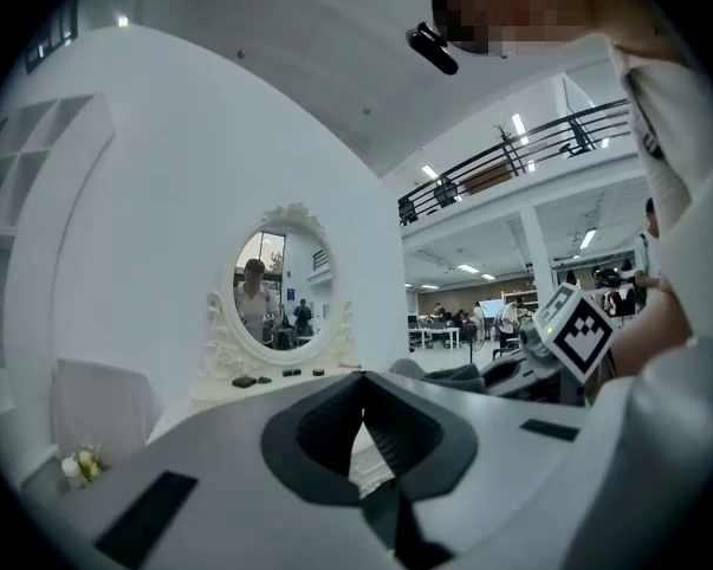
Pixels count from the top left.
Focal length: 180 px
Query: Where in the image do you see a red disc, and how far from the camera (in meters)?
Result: I can't tell, because I don't see any red disc.
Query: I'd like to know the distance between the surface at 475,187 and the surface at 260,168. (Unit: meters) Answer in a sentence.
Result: A string stretched from the surface at 475,187 to the surface at 260,168 would measure 2.769m.
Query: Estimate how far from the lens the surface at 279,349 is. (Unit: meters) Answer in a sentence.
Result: Along the camera's viewing axis, the surface at 279,349 is 0.665m out.
